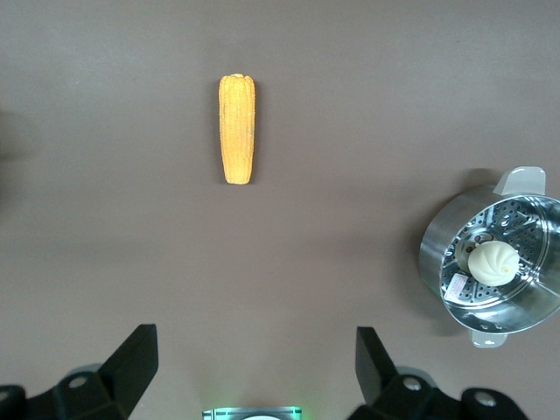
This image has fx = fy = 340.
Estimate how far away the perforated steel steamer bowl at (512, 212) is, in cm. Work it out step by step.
Real size ≈ 25.2 cm
Opposite edges: (466, 192), (534, 324)
Apparent size = √((534 - 466)² + (324 - 192)²) = 148 px
Distance from the camera = focal length × real size / apparent size = 340 × 25.2 / 148 = 57.9 cm
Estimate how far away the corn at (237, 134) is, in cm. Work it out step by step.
Real size ≈ 15.2 cm
Opposite edges: (237, 73), (237, 183)
Apparent size = 183 - 73 = 110 px
Distance from the camera = focal length × real size / apparent size = 340 × 15.2 / 110 = 47.0 cm
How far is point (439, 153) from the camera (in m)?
0.54
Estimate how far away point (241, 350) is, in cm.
63.0
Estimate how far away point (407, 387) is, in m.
0.10
